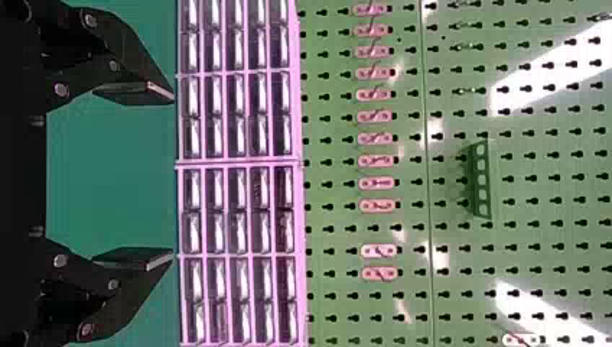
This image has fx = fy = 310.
point [155, 142] vs point [401, 57] nearer: point [155, 142]
distance to point [549, 195] minus distance to point [253, 314] (millimetres): 123
point [71, 168] depth value (millimetres): 340
point [218, 161] depth estimate (millimetres): 565
distance between point [549, 195] and point [253, 314] (millimetres): 665
point [549, 161] depth (from camera) (millimetres): 674
point [549, 161] to point [155, 142] dist (millimetres): 795
distance point [71, 168] to point [401, 57] (millimetres): 650
